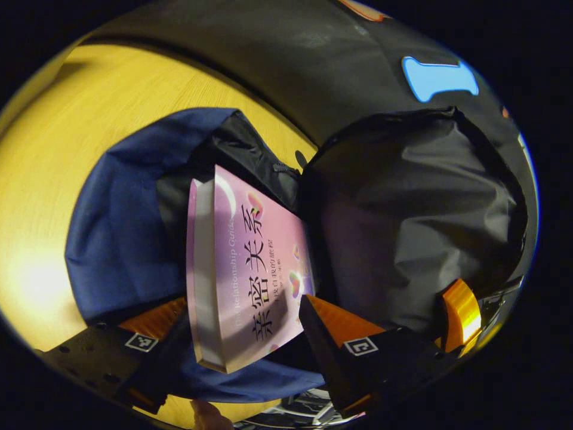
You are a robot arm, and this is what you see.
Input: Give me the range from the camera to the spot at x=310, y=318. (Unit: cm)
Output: 11.5 cm
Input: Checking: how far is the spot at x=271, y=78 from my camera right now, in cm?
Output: 28.5 cm
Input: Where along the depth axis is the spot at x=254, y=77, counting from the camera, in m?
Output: 0.282 m
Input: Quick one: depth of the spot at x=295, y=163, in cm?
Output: 39.1 cm
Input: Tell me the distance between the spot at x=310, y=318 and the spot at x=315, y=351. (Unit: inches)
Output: 1.2 in
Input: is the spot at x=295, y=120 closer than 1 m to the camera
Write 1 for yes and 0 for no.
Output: 1
